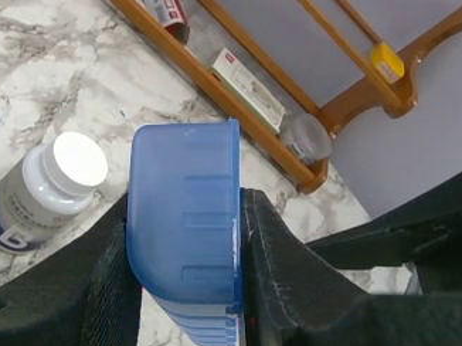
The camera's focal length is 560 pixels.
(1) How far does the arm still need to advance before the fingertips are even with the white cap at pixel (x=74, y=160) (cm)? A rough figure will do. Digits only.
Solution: 12
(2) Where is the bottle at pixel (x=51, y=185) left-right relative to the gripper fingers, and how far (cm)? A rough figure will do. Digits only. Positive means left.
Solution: +9
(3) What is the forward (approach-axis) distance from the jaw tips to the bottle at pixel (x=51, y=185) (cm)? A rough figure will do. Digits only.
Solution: 11
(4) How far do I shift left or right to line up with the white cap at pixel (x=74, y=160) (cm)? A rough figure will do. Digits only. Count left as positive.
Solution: +8
